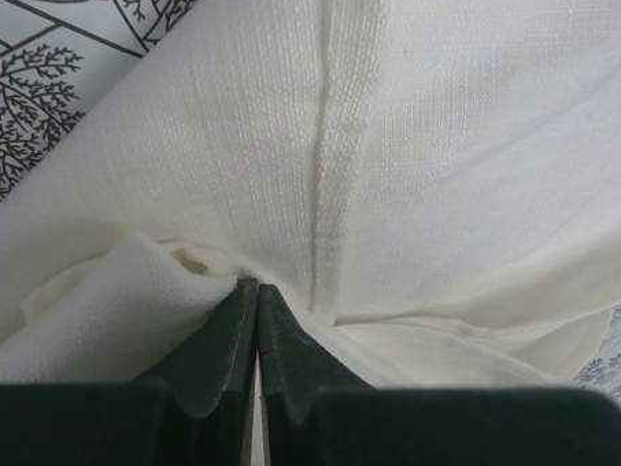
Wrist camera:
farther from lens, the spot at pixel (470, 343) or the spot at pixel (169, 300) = The spot at pixel (470, 343)
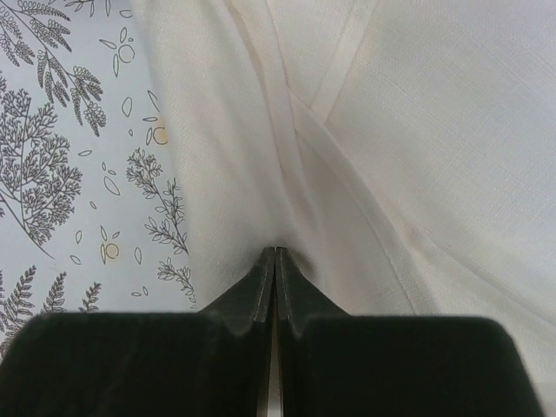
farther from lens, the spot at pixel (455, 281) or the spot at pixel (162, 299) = The spot at pixel (162, 299)
